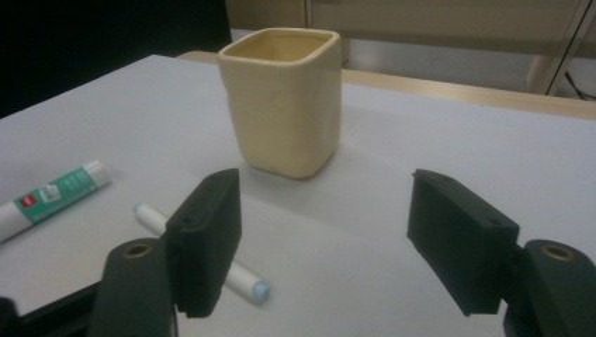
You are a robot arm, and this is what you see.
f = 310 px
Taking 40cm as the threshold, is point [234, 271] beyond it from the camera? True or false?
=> False
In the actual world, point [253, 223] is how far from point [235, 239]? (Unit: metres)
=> Around 0.154m
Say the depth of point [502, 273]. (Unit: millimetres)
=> Around 70mm
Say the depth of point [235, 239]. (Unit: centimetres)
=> Around 9.5cm
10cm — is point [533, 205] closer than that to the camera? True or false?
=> False
